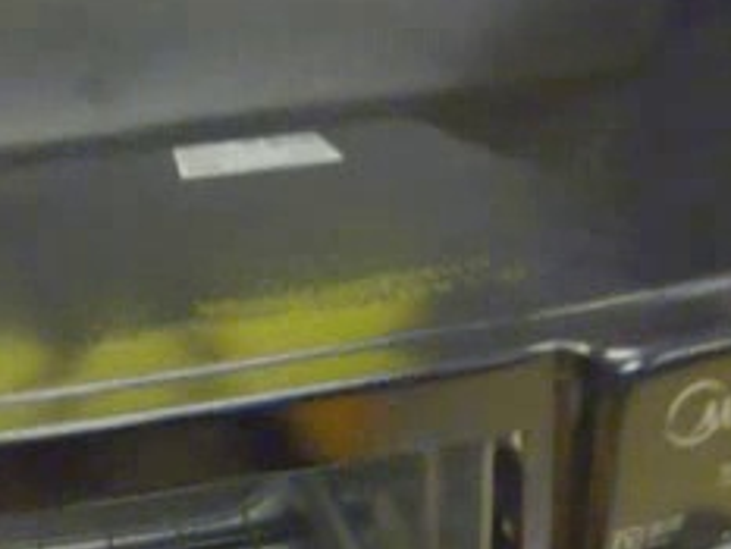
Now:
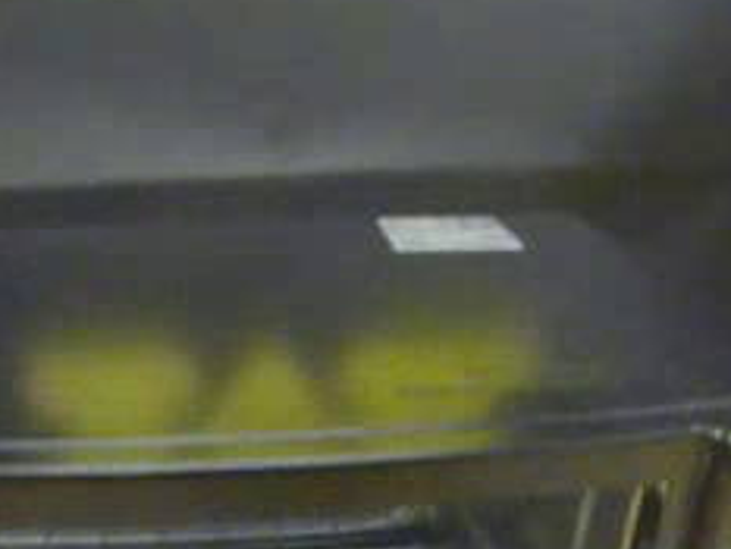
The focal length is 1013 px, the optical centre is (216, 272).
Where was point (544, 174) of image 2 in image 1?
[403, 98]
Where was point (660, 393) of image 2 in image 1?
[506, 304]
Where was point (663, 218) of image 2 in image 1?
[550, 141]
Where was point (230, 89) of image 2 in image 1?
[34, 43]
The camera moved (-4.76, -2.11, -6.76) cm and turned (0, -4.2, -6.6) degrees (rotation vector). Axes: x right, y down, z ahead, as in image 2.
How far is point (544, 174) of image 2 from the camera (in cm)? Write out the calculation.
Match in image 1: (403, 98)
Lens distortion: too large to triangulate
Estimated depth ≈ 59.2 cm
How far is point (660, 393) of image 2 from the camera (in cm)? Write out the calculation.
Match in image 1: (506, 304)
Lens distortion: too large to triangulate
Estimated depth ≈ 22.6 cm
